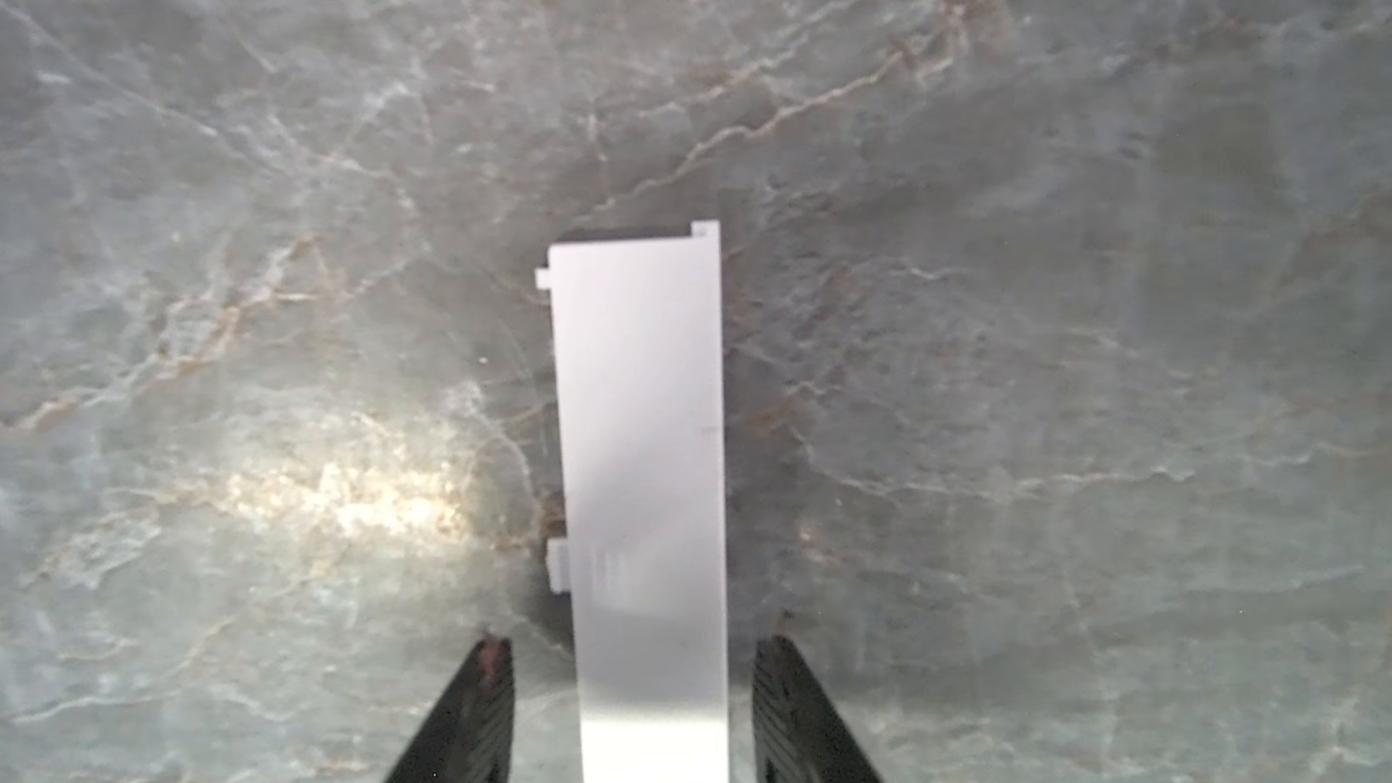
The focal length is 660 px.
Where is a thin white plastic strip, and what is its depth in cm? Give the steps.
Pixel: (632, 290)
Edge pixels: (566, 537), (724, 533)
Size in the image = √((724 - 566)² + (537 - 533)²) = 158 px
Physical size ≈ 2.4 cm
Distance = focal length · physical size / size in the image = 660 · 2.4 / 158 = 10.0 cm
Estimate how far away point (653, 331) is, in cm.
9.4
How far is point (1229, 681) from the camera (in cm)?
10.9
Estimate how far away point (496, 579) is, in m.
0.106
